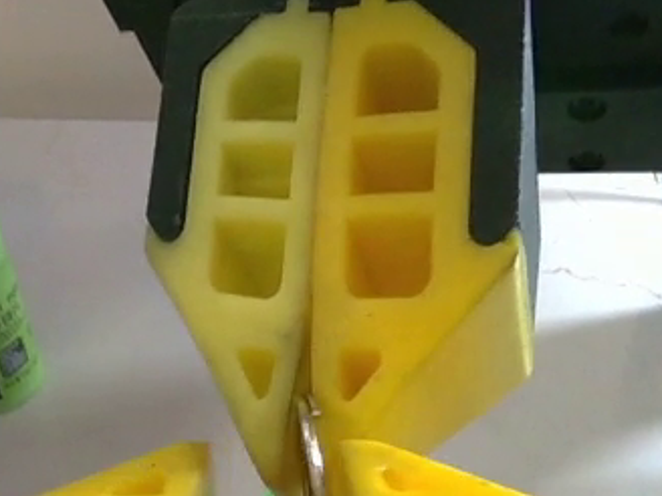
> Depth reading at the surface at (156, 426)? Reply in plain English.
It's about 40.4 cm away.
> What's the camera depth reading for the surface at (467, 222)? Reply in plain English.
9.8 cm or so.
> The surface at (45, 454) and the surface at (160, 329): which of them is farther from the lens? Reply in plain English.
The surface at (160, 329) is deeper.
> The surface at (509, 484) closer than the surface at (283, 21)?
No
> Please report the distance between the lens and the surface at (658, 253). Reply in plain English.
About 51.0 cm.
> For the log: distance between the surface at (509, 484) and the surface at (156, 426)? Reply in plain English.
Best guess: 17.2 cm.
